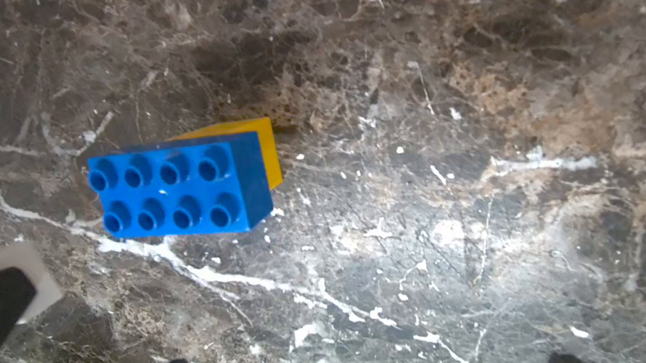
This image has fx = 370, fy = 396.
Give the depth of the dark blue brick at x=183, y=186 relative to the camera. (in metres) 0.133 m or so.
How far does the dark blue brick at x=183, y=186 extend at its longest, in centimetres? Around 6.5 cm, longest side.
